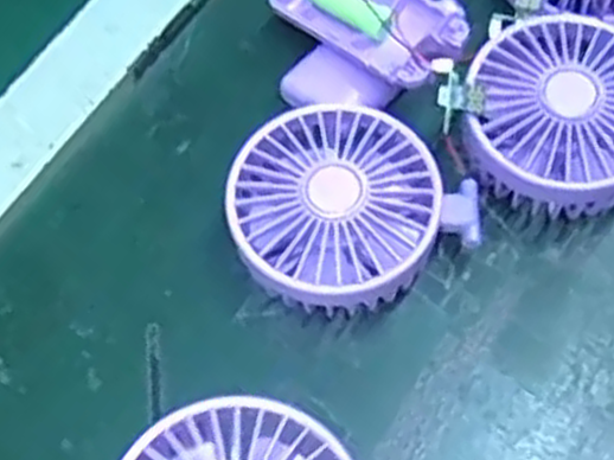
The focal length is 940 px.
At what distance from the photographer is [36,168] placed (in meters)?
0.438

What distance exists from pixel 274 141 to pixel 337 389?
0.107 metres

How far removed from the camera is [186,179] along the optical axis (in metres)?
0.440

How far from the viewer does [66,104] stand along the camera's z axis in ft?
1.477

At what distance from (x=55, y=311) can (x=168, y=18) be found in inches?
6.14

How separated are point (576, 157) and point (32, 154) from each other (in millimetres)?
244

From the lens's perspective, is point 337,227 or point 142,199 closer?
point 337,227

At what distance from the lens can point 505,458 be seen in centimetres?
37.3

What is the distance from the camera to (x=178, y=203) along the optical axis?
1.428 feet

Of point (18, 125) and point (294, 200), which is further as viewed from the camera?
point (18, 125)

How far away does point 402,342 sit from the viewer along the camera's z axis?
1.310ft

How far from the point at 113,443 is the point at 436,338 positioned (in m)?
0.142

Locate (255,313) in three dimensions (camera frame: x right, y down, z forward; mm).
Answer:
(-22, 37, 410)

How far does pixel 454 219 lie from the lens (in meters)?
0.396

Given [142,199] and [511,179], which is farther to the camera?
[142,199]

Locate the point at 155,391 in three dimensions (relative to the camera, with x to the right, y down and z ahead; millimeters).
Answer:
(-63, 68, 393)

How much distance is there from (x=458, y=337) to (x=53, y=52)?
235 mm

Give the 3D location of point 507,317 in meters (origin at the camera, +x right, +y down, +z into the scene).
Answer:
(0.087, 0.038, 0.400)

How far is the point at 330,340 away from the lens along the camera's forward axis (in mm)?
402

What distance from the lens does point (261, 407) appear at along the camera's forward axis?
12.72 inches

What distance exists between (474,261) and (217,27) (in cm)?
17.4
